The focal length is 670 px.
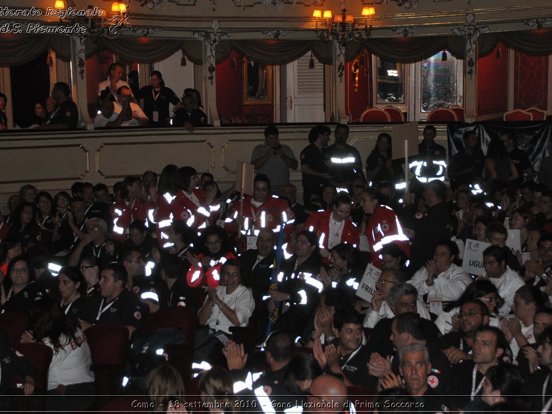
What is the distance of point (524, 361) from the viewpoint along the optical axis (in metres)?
4.60

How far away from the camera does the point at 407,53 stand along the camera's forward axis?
44.6 feet

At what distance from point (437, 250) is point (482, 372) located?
82.3 inches

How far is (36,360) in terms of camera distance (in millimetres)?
5085

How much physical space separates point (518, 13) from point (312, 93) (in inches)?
209

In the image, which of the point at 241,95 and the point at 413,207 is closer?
the point at 413,207

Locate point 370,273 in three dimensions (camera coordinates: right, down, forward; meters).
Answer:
(0.87, 0.61, 6.13)

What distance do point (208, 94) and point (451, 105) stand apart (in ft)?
23.5

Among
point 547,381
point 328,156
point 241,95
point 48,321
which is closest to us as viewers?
point 547,381

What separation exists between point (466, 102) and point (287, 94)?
4972 mm

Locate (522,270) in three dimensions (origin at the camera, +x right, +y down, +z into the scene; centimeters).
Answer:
(250, 64, 680)

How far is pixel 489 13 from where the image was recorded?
13.2 m

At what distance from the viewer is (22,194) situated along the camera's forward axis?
9.96 metres

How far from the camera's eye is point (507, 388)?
3891 mm

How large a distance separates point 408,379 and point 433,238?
330 cm

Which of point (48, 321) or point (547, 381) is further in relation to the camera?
point (48, 321)

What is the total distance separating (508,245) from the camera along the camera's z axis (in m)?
7.01

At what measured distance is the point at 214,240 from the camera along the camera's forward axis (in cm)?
743

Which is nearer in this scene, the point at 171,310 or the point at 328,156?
the point at 171,310

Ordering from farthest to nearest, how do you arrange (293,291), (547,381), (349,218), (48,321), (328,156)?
(328,156)
(349,218)
(293,291)
(48,321)
(547,381)

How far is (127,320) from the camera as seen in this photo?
6.17 meters

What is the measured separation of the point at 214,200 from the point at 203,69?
4.97 metres

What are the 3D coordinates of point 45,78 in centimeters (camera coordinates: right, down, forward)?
(-508, -283, 1480)
